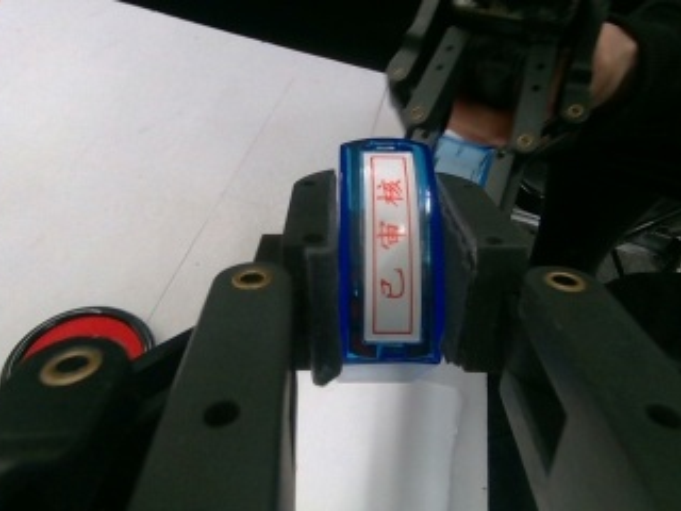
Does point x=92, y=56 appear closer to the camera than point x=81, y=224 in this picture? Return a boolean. false
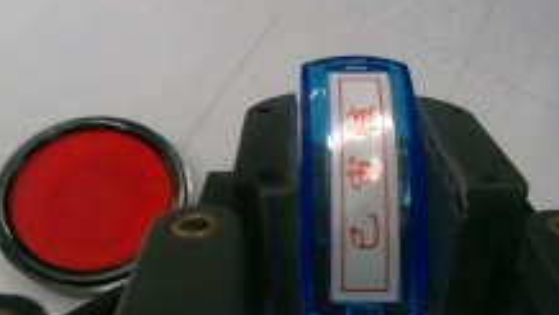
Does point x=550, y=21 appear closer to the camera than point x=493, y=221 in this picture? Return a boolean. false
